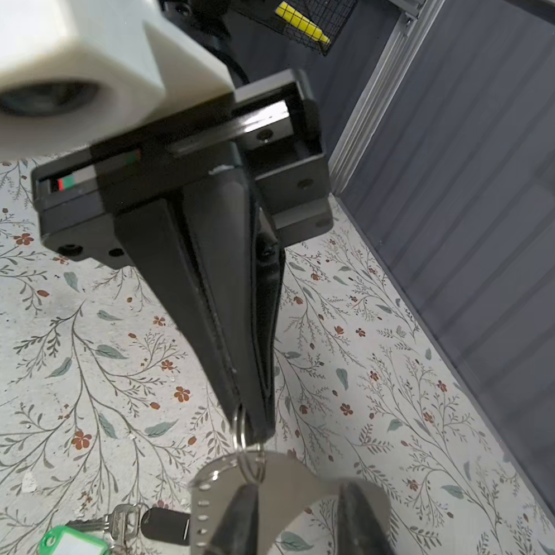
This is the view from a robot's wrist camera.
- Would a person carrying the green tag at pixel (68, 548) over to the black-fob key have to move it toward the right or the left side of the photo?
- Right.
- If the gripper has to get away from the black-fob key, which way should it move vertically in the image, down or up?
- Up.
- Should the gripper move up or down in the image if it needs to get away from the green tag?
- Up.
